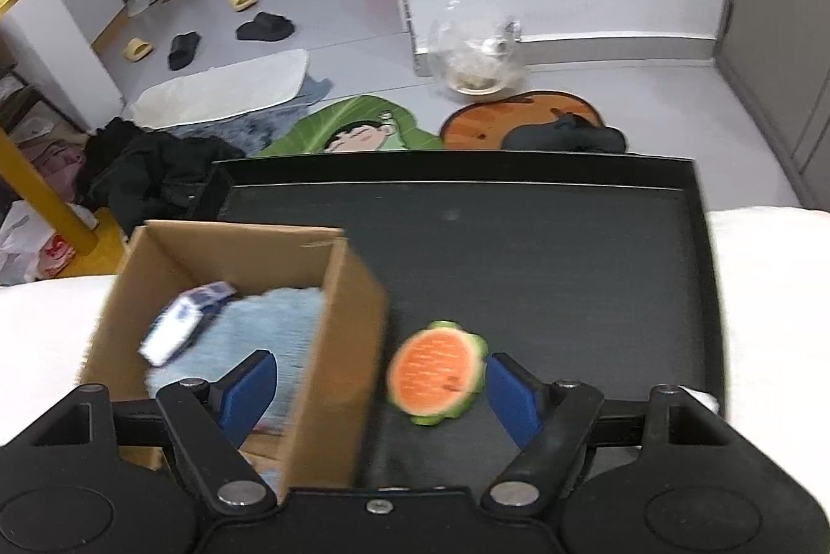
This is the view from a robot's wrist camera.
Turned upside down by a half turn, would the image show the fluffy light-blue cloth at (268, 330) in its left half?
Answer: No
Sweeping sideways from the photo's centre, which direction gets you to the blue-and-white tissue pack before you hit the edge, right or left?
Answer: Left
Measuring x from the photo's centre, increasing to the left, is the blue-and-white tissue pack's horizontal error negative or positive?
Answer: Positive
